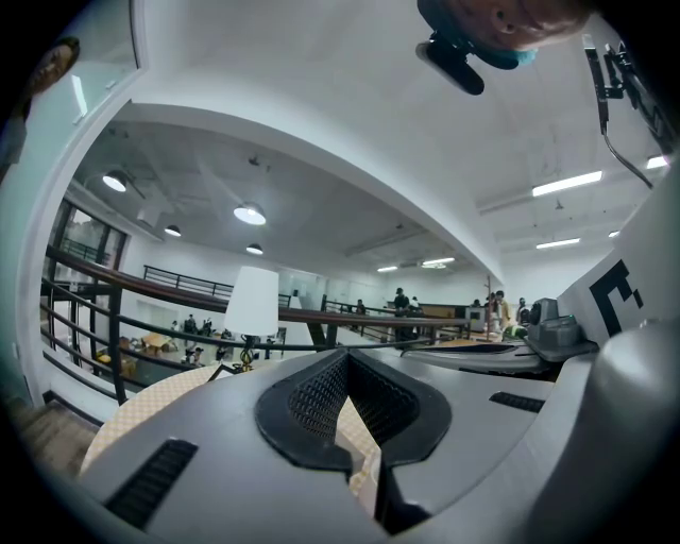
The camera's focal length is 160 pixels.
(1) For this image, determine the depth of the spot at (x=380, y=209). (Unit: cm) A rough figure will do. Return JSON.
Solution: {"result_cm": 347}
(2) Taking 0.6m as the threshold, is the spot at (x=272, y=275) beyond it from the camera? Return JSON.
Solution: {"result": false}
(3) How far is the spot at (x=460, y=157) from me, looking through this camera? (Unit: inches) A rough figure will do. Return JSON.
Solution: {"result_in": 81}
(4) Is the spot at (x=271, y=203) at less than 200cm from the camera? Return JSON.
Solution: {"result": false}
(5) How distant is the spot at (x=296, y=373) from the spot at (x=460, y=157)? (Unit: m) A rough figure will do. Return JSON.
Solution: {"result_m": 3.49}
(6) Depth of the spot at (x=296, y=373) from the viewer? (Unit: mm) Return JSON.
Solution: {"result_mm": 73}
